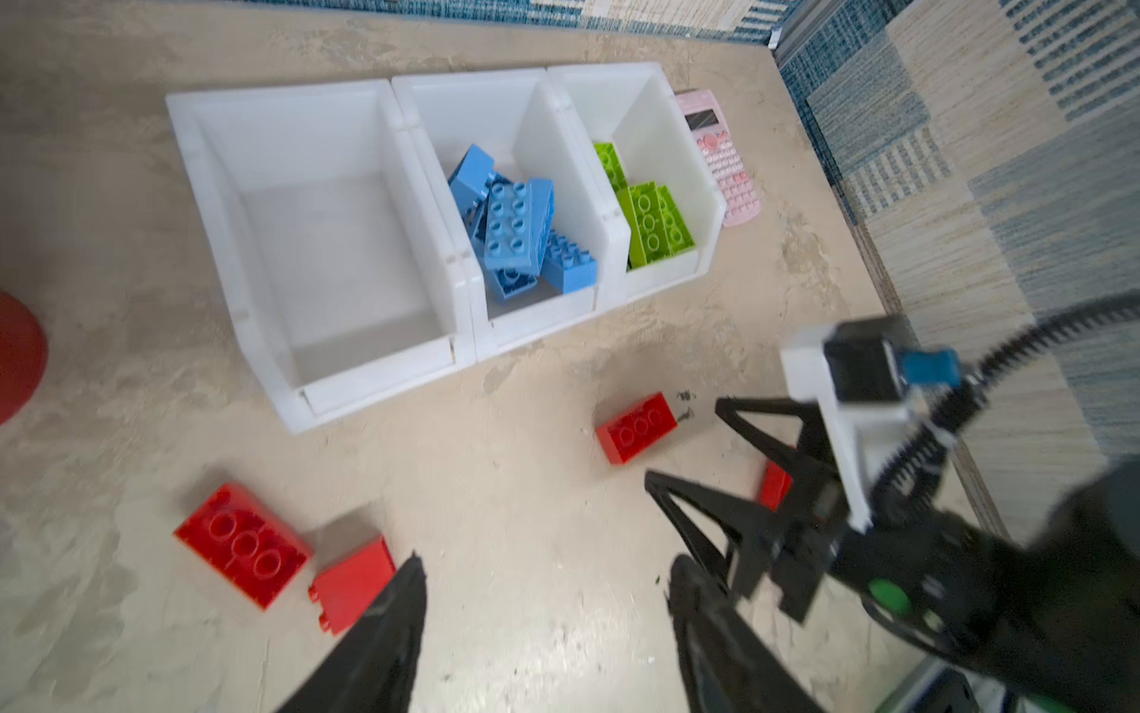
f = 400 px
**Question:** Which direction, right or left, would a robot push the red lego @ column 235, row 533 to get it to the pink calculator?
**Answer:** Right

**Question:** Against the pink calculator, is the blue lego @ column 572, row 265 down or up in the picture?
**Answer:** Down

**Question:** the move from the blue lego @ column 572, row 265 to the red lego @ column 235, row 533 in camera left/right, up/down, forward/back?
**Answer:** Left: 7.7 inches, down: 6.2 inches, back: 3.0 inches

**Question:** In camera depth, does carrying the blue lego @ column 572, row 265 to the pink calculator take it farther from the lens or closer to the lens?
**Answer:** Farther

